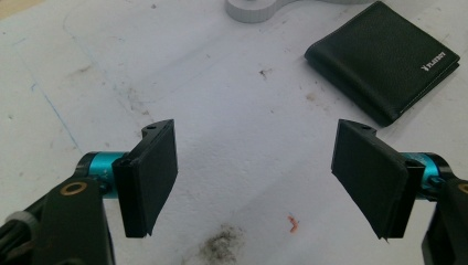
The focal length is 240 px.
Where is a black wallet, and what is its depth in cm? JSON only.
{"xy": [379, 57], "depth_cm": 21.9}
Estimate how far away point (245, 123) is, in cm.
20.7
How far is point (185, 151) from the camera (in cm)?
19.5
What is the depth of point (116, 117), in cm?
20.8
